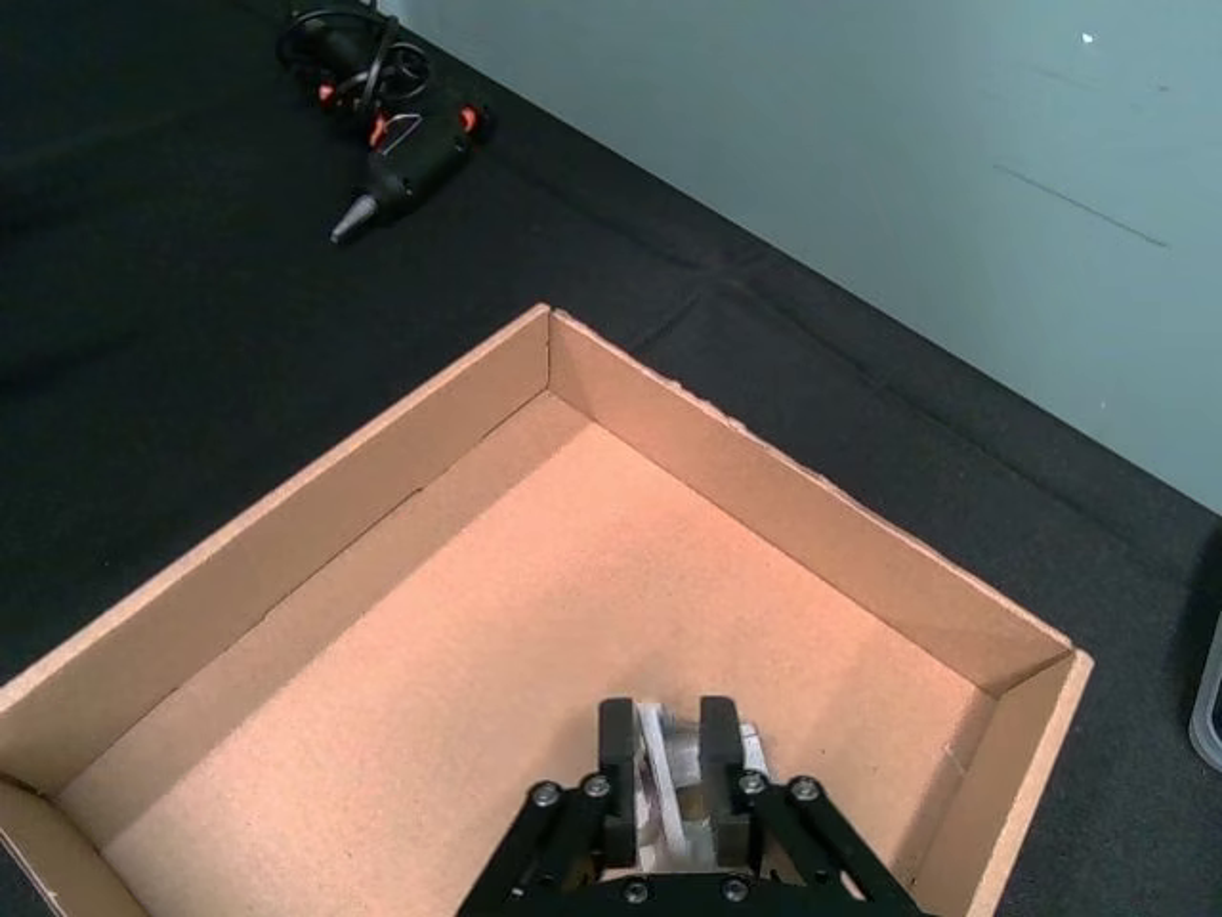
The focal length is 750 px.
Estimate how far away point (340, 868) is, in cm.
18.9
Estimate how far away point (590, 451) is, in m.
0.276
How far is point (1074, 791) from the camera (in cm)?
22.2
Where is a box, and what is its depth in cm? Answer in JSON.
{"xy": [312, 725], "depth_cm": 20.9}
